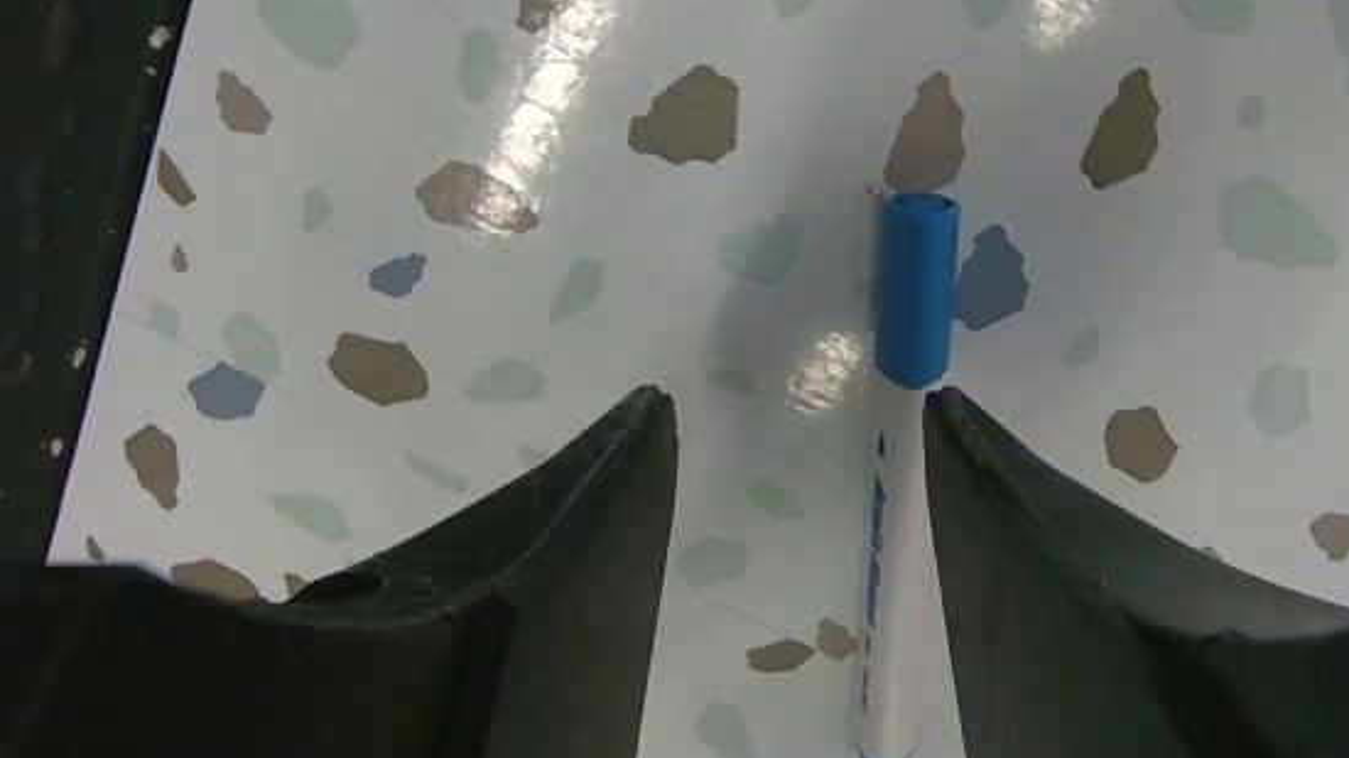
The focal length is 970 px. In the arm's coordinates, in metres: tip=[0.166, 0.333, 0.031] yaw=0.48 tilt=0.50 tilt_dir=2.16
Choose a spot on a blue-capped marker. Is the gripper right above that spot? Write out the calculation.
Blue-capped marker: at (918, 248)
Spot straight below the gripper: (804, 339)
Error right in the image ≈ 0.020 m
Error up in the image ≈ 0.020 m
Image right, in the arm's axes = (cos(yaw), sin(yaw)) = (cos(0.48), sin(0.48)) = (0.887, 0.462)
Image up, in the arm's axes = (-sin(yaw), cos(yaw)) = (-0.462, 0.887)
Move = error right * image right + error up * image up = 0.020 * (0.887, 0.462) + 0.020 * (-0.462, 0.887) = (0.009, 0.027) m
Goal = tip + move = (0.166, 0.333) + (0.009, 0.027) = (0.175, 0.360) m
Distance to move = sqrt(0.009^2 + 0.027^2) = 0.028 m
Lined up (within 0.02 m)? 0.028 >= 0.02, so no
